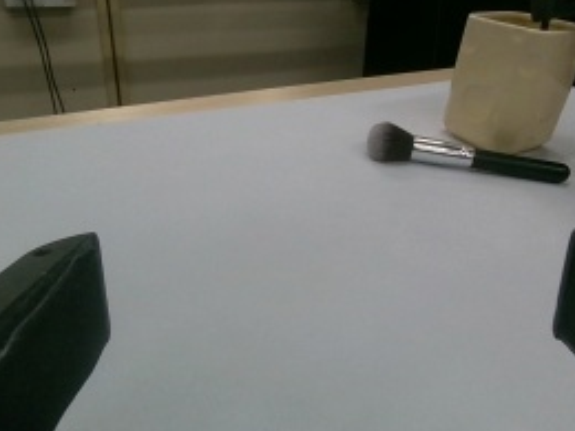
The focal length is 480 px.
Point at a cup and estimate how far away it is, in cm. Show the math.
Position in the image: (518, 58)
Endpoints: (457, 68), (566, 95)
Apparent size = √((566 - 457)² + (95 - 68)²) = 112 px
Physical size ≈ 9.4 cm
Depth = focal length · physical size / apparent size = 480 · 9.4 / 112 = 40.3 cm
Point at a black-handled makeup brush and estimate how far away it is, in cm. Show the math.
Position in the image: (394, 146)
Endpoints: (368, 139), (565, 164)
Apparent size = √((565 - 368)² + (164 - 139)²) = 199 px
Physical size ≈ 16.2 cm
Depth = focal length · physical size / apparent size = 480 · 16.2 / 199 = 39.1 cm
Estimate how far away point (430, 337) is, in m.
0.239
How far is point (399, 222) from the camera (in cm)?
32.8
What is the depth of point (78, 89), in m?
1.439
